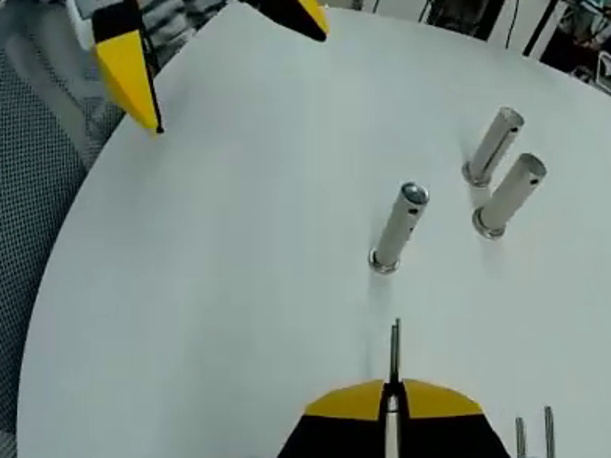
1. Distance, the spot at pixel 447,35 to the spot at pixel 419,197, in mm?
415
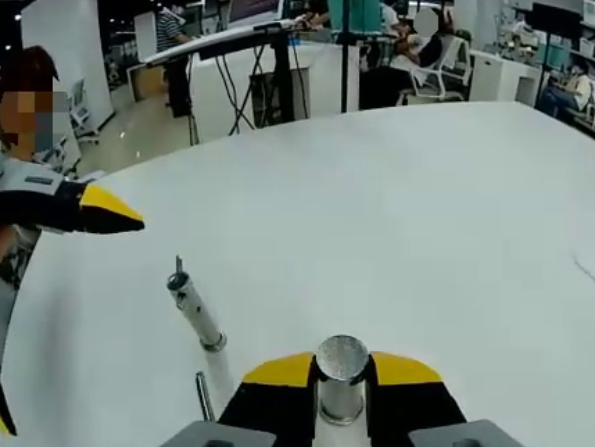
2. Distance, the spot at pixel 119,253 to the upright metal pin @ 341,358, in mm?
251
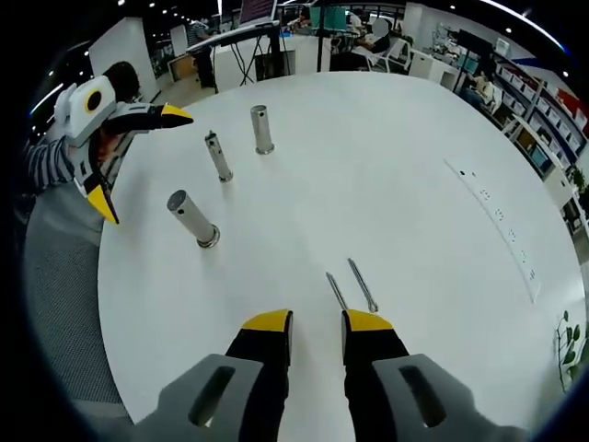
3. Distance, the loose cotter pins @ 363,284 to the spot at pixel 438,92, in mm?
776
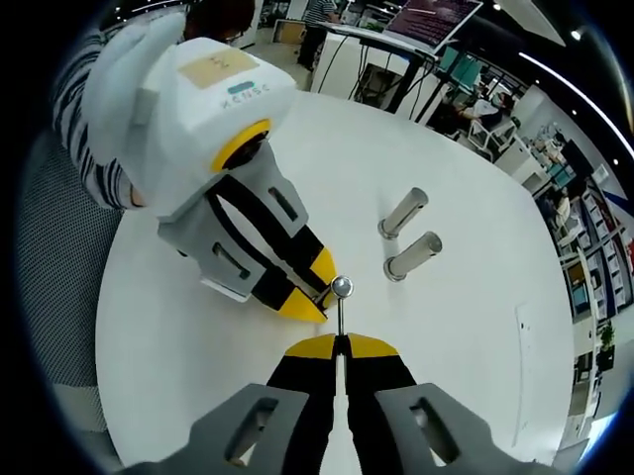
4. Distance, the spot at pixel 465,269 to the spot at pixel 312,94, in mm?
422
